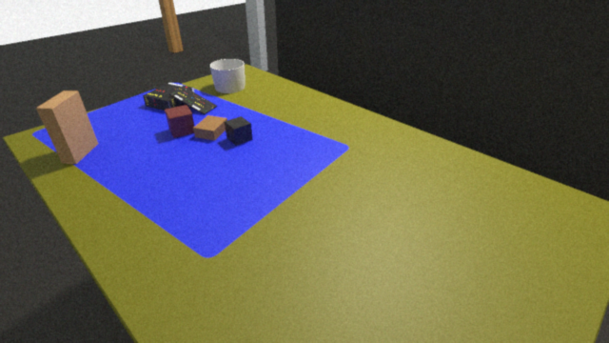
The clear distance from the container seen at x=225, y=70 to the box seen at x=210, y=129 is 0.19 m.
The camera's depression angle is 35°.
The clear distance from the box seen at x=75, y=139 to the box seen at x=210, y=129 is 0.21 m.
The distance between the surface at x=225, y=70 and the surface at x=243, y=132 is 0.29 m.
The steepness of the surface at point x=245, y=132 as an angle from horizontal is 90°.
